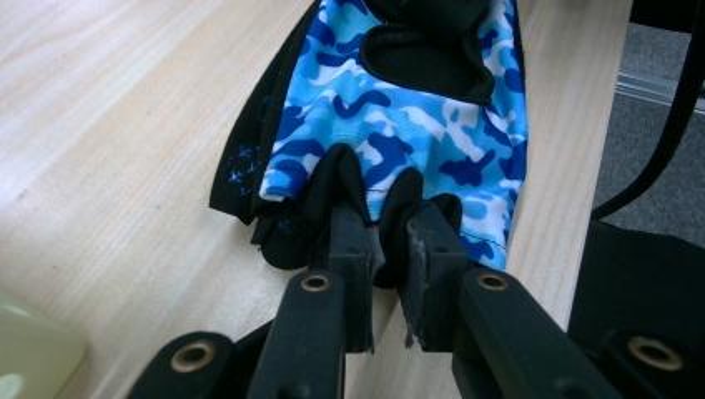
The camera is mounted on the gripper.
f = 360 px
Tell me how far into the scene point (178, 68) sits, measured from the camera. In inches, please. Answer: approx. 6.5 in
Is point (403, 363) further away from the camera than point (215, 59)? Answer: no
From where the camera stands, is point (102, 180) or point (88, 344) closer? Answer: point (88, 344)
